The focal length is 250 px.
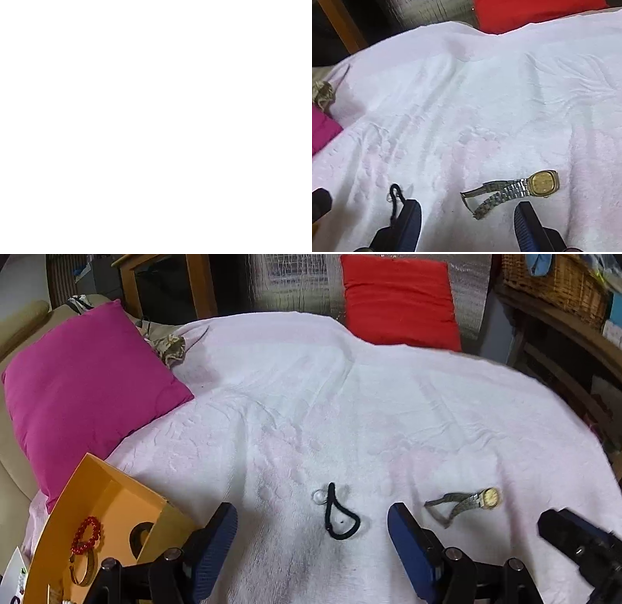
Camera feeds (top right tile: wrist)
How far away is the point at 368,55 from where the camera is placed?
68.1cm

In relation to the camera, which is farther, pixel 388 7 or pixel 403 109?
pixel 388 7

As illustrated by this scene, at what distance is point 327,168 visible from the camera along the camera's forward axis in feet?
1.432

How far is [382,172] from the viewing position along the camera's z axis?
34.8 cm

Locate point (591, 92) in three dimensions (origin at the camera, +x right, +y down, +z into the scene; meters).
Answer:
(0.159, -0.045, 0.297)

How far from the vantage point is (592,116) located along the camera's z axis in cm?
26.3

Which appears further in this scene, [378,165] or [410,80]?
[410,80]

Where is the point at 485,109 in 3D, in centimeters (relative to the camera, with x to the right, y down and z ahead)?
(2.6, -2.5, 36.6)

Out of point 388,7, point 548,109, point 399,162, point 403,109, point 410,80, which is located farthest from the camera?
point 388,7

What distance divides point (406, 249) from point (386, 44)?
0.695 meters

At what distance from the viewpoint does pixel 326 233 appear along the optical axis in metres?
0.287

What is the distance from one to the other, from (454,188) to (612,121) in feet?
0.617

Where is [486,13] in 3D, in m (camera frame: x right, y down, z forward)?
(0.058, -0.340, 0.712)

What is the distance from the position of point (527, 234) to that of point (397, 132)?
0.359 meters

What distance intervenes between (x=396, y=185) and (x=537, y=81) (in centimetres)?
25.0

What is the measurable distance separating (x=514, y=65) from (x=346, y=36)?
2.361 feet

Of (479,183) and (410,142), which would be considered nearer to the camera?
(479,183)

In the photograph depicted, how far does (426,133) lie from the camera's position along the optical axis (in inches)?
14.97

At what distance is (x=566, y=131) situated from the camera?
262 millimetres

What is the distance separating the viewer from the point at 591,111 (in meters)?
0.270

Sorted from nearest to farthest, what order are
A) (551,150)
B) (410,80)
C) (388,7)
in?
1. (551,150)
2. (410,80)
3. (388,7)

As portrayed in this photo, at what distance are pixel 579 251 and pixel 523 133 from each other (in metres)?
0.217

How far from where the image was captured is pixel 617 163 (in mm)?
208
